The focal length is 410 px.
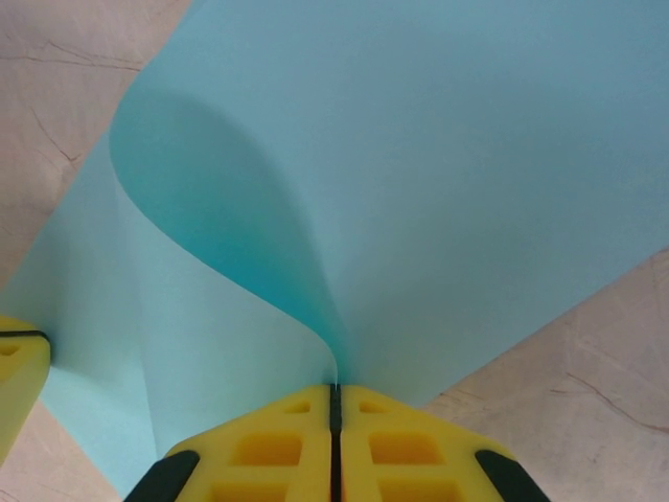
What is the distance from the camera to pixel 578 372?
0.084 metres

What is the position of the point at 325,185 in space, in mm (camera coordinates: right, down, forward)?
(-1, -14, 88)

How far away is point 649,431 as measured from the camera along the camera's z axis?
0.084 meters

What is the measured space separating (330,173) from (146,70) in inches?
1.91

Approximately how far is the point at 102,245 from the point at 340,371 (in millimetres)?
70

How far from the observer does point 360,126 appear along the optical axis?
8.3 centimetres

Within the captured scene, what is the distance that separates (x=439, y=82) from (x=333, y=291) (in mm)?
48

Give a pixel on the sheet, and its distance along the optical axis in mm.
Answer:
[450, 157], 80 mm

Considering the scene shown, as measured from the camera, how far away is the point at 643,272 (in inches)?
3.02

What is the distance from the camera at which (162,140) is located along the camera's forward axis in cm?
9.5

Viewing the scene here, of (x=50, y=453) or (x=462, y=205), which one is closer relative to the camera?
(x=462, y=205)

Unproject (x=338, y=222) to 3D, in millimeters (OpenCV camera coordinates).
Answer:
(2, -7, 89)

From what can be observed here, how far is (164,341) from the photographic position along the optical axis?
0.110 metres

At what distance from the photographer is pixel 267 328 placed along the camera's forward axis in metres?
0.100

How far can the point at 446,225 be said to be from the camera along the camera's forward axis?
0.273ft

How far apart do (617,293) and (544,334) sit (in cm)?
1.5

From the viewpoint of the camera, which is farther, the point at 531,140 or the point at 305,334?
the point at 305,334

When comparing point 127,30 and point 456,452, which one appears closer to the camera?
point 456,452
